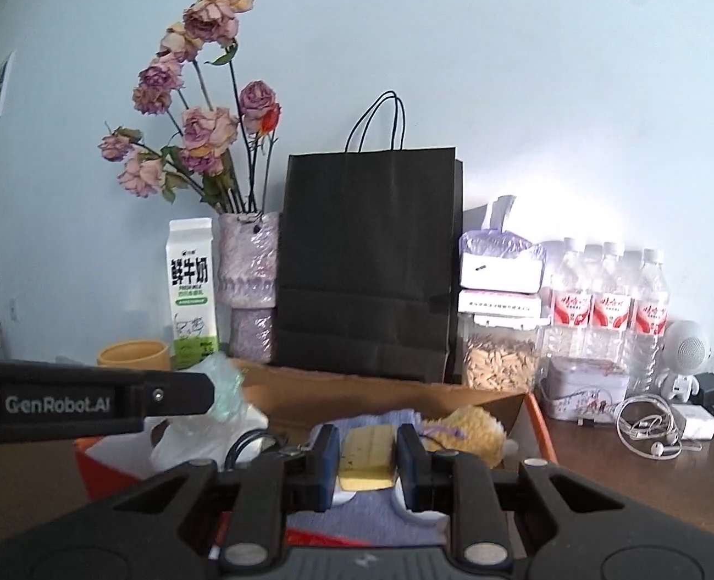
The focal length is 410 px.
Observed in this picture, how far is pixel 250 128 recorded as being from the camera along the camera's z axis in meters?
0.52

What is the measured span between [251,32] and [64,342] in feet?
3.44

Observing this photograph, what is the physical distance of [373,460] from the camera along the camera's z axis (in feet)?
0.37

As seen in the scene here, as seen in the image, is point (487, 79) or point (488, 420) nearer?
point (488, 420)

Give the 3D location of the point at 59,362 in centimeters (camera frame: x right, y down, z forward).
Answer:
(-99.7, 20.6, 108.5)

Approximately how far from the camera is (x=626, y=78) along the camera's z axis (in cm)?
47.7

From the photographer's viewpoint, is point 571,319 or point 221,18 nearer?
point 221,18

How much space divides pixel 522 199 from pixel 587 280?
152mm

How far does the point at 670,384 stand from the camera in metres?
0.47

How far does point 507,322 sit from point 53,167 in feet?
4.33

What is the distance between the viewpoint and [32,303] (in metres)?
1.12

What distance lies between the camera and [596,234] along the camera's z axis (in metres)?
0.53

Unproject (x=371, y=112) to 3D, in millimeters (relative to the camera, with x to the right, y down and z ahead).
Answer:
(21, -291, 624)

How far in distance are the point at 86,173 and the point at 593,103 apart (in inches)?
46.34

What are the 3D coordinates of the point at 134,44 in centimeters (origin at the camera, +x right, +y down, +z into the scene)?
(-57.4, -65.9, 81.1)

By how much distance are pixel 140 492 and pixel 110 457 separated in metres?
0.25

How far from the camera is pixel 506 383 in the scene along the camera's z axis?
0.49 m

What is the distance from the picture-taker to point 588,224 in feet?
1.75

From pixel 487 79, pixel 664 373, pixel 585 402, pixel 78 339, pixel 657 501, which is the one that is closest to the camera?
pixel 657 501

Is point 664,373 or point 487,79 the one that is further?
point 487,79

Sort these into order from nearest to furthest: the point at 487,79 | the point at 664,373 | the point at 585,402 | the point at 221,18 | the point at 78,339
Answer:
the point at 221,18 → the point at 585,402 → the point at 664,373 → the point at 487,79 → the point at 78,339

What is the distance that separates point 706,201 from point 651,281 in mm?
182

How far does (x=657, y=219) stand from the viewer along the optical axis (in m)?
0.49
